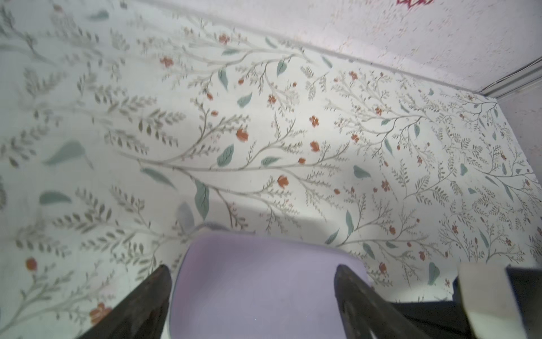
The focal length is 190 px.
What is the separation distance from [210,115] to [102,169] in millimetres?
117

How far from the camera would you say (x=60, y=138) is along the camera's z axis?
0.17m

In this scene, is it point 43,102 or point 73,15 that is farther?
point 73,15

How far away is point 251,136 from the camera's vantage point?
233 millimetres

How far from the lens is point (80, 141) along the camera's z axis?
0.586 feet

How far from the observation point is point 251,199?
208mm

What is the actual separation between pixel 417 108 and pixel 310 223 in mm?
320

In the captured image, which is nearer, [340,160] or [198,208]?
[198,208]

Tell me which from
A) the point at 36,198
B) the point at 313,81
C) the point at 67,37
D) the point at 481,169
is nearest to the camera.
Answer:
the point at 36,198

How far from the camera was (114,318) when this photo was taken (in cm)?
6.3

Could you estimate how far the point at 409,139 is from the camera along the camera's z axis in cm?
32.0

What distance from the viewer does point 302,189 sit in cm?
23.1

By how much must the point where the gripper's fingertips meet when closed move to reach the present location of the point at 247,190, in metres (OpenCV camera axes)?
(-0.012, -0.027, 0.115)

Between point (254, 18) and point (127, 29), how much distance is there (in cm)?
18.0

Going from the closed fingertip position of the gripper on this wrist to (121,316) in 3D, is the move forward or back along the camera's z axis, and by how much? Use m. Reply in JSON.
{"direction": "back", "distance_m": 0.032}

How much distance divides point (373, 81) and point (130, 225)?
0.41 m

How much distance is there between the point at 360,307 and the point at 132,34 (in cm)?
31.8

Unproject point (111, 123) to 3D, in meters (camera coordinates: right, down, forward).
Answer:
(-0.148, -0.042, 0.192)

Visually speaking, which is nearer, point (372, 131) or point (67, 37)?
point (67, 37)

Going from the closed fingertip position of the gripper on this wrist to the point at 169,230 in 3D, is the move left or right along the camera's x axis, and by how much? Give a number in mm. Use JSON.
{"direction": "left", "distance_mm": 83}

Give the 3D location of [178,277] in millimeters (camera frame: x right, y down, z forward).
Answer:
(-64, 83, 154)

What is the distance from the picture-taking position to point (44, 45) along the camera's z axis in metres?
0.20

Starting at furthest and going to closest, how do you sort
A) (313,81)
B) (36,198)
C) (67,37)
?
1. (313,81)
2. (67,37)
3. (36,198)

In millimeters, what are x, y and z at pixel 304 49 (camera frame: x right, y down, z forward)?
(77, -182, 311)

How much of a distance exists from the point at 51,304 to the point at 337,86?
393mm

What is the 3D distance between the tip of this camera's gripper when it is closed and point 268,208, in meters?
0.12

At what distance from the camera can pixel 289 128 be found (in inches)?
9.97
